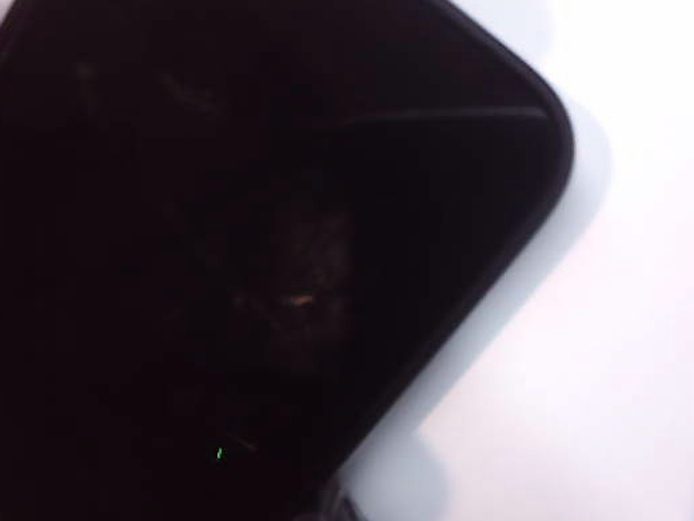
From this vantage point, how far off is the point at column 521, row 303?
roughly 9.6cm
The point at column 661, row 16 is how far from the point at column 300, row 311?
roughly 7.3cm
How far is it from the point at column 521, row 303 over to the point at column 619, row 315?
roughly 1.5cm
I need the actual distance from the point at column 567, row 426 to the point at column 256, row 221, not the on-screen one.
roughly 6.1cm
Checking: how far is the point at column 661, row 16 from my camera right now?
roughly 8.9cm
